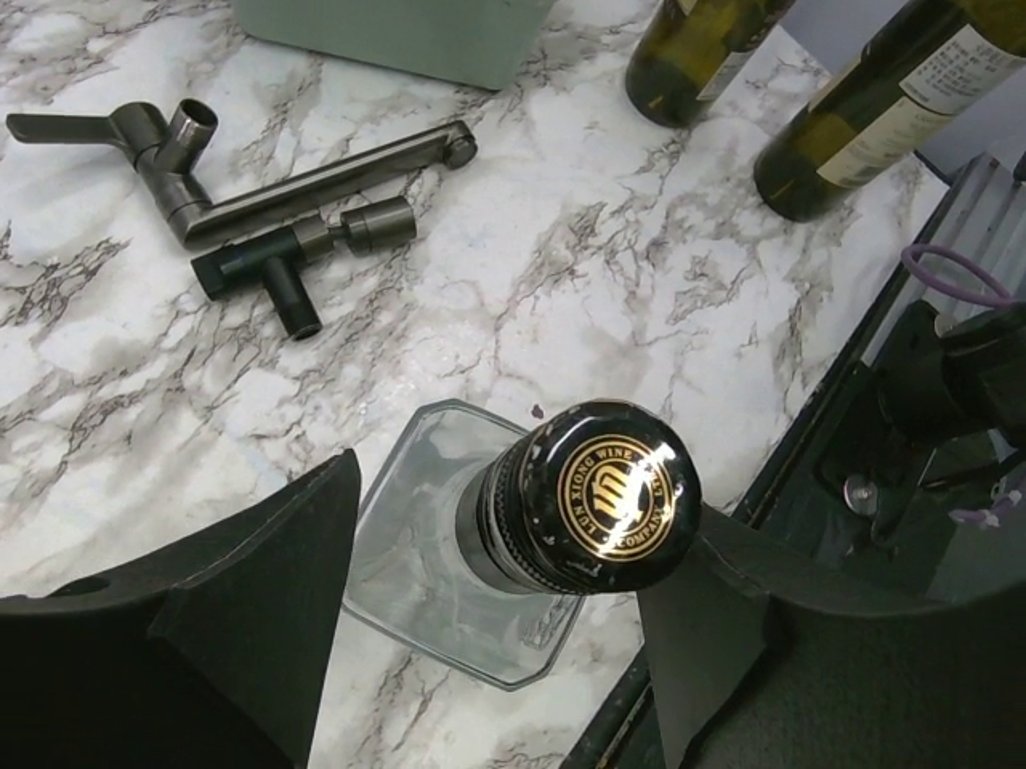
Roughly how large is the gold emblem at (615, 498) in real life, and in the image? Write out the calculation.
Real size ≈ 1.7 cm
Endpoints: (615, 436), (615, 559)
Size in pixels = 559 - 436 = 123 px
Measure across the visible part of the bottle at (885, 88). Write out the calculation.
Real size ≈ 7.0 cm
Endpoints: (859, 54), (924, 139)
Size in pixels = √((924 - 859)² + (139 - 54)²) = 107 px
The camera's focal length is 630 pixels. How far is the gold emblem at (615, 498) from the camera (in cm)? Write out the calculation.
Distance from the camera = focal length · real size / size in pixels = 630 · 1.7 / 123 = 8.7 cm
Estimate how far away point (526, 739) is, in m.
0.338
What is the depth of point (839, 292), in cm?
49.9
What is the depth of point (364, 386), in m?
0.368
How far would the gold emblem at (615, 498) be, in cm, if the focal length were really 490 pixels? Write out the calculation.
Distance from the camera = focal length · real size / size in pixels = 490 · 1.7 / 123 = 6.8 cm
